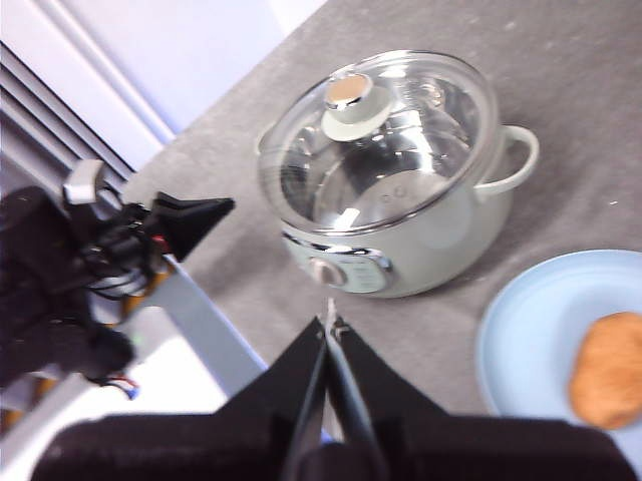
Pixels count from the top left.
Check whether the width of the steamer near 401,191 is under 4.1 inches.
no
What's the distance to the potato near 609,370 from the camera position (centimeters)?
It's about 32.2 centimeters away.
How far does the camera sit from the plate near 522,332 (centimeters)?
The depth is 41.0 centimeters.
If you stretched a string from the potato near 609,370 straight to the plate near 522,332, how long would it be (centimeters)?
It's about 9.2 centimeters.
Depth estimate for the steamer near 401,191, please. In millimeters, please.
Depth: 541 millimeters.
